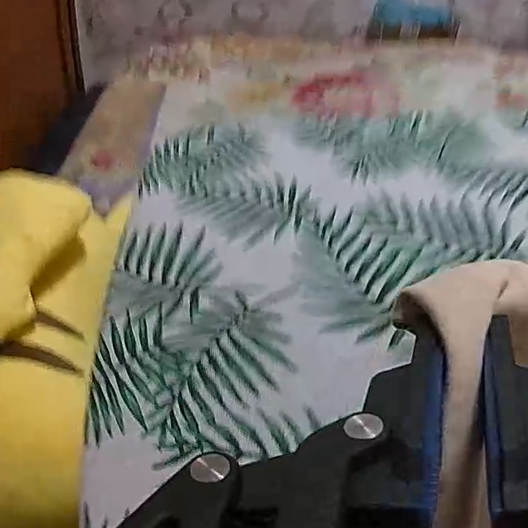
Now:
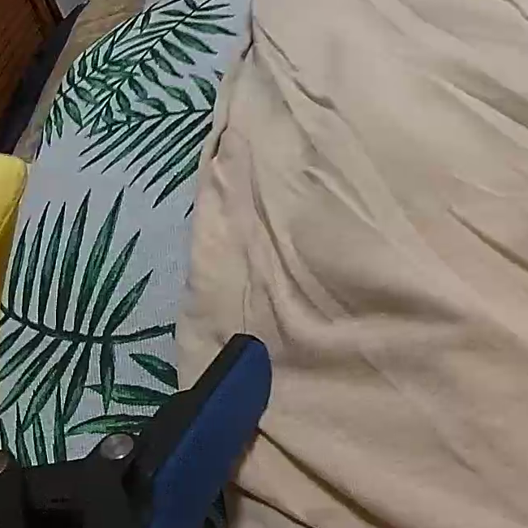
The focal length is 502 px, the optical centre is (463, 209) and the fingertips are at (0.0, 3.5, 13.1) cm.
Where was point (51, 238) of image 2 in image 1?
[157, 239]
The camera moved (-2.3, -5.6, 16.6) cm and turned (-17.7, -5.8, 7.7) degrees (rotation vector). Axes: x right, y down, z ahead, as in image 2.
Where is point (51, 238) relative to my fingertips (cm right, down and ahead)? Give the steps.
In image 1: (157, 239)
Lens distortion: too large to triangulate
Depth by eye ≈ 13.8 cm
Right of the camera ≈ -15.2 cm
Down from the camera ≈ 1.1 cm
From the fingertips = (right, down, depth) - fingertips = (-15.2, 1.1, 13.8) - (0.0, 3.5, 13.1) = (-15.2, -2.4, 0.7) cm
Would closing now pinch that exact spot? no
